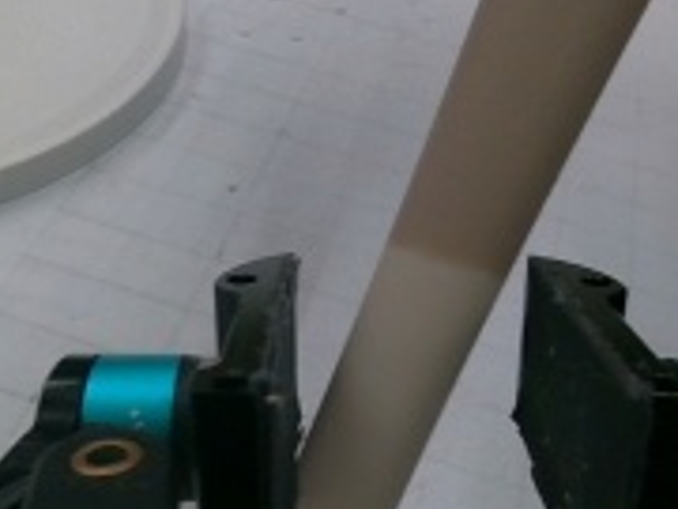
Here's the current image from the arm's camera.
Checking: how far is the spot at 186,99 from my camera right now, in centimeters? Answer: 27.5
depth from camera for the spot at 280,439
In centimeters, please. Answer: 8.0
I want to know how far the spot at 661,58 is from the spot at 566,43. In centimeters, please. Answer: 28.6
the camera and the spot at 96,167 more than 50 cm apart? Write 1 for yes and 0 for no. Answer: 0
